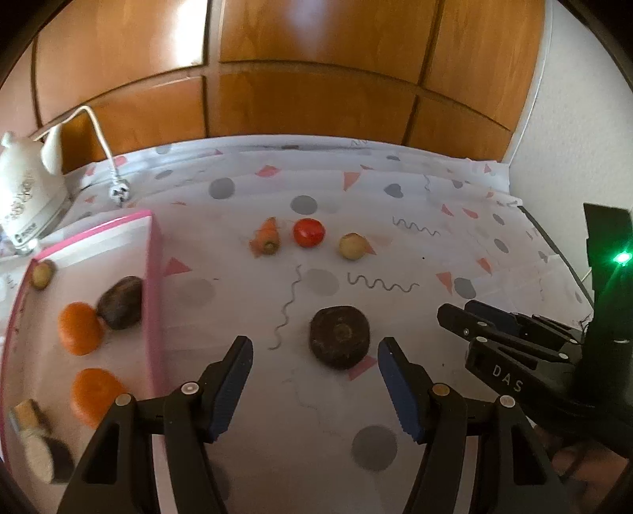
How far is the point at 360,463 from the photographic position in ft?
0.367

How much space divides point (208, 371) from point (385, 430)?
0.115 metres

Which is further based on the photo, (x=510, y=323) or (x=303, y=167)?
(x=303, y=167)

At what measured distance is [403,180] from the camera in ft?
1.055

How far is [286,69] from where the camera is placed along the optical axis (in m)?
0.287

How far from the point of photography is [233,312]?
173mm

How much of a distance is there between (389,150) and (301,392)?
45.0 centimetres

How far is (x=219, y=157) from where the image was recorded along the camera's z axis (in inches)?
12.84

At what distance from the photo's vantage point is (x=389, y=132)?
0.414 m

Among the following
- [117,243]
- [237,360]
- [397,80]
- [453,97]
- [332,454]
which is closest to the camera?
[237,360]

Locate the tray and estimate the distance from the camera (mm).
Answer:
[155, 284], 159 mm

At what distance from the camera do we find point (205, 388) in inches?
2.89

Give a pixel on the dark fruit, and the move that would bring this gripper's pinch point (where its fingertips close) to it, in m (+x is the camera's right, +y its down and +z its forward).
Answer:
(339, 336), offset (0.016, 0.004, 0.021)

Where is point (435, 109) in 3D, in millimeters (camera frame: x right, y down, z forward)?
(256, -351, 379)

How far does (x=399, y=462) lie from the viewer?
11.2 cm

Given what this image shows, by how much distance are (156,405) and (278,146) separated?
0.409 meters

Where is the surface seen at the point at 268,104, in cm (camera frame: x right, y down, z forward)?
(-7.6, -28.6, 32.9)

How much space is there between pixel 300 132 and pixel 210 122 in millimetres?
162

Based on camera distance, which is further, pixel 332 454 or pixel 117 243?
pixel 117 243
